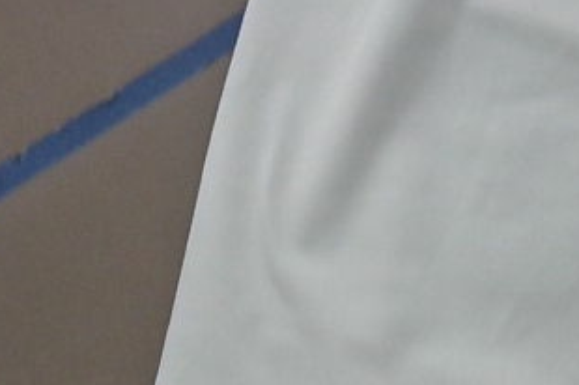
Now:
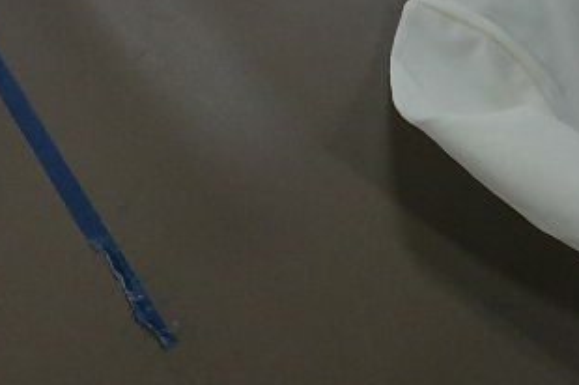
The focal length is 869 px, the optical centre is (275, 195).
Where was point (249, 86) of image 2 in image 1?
out of view
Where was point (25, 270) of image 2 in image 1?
out of view
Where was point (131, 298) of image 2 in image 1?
out of view
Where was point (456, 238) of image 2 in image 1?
out of view
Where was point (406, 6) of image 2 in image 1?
out of view
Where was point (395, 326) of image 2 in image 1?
out of view
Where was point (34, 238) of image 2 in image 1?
out of view
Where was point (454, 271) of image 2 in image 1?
out of view
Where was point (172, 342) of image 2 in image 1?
out of view
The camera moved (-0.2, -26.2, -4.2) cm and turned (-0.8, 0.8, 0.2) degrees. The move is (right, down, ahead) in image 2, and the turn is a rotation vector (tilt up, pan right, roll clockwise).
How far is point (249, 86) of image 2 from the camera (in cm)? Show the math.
Match in image 1: out of view, so can't triangulate
Estimated depth ≈ 39.8 cm
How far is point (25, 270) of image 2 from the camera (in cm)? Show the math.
Match in image 1: out of view, so can't triangulate
Estimated depth ≈ 38.1 cm
